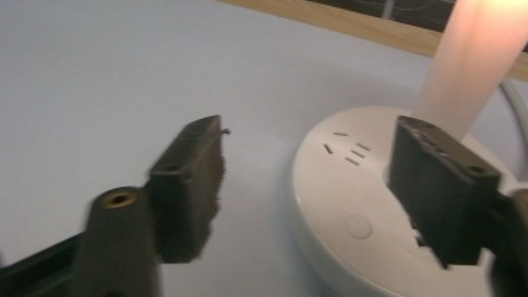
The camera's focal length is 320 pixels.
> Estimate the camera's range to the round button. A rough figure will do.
around 5 in
